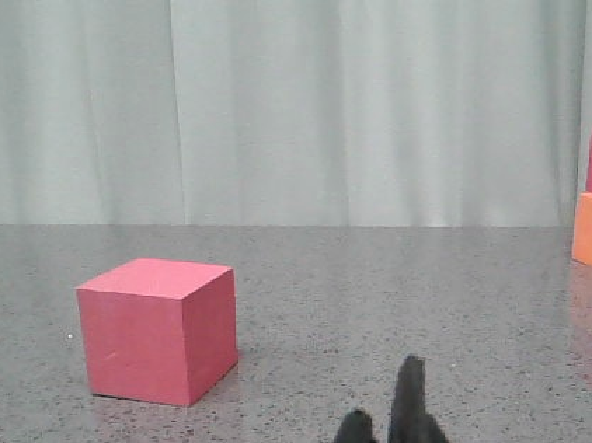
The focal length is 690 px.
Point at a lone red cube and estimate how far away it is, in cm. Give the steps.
Pixel: (159, 330)
Edge pixels: (83, 335), (234, 329)
Size in pixels = sqrt((234 - 83)^2 + (335 - 329)^2) = 151 px
True size: about 7.9 cm
Depth = focal length * true size / size in pixels = 690 * 7.9 / 151 = 36.1 cm
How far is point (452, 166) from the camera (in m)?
0.77
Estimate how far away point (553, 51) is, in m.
0.73
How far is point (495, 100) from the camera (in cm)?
74.5
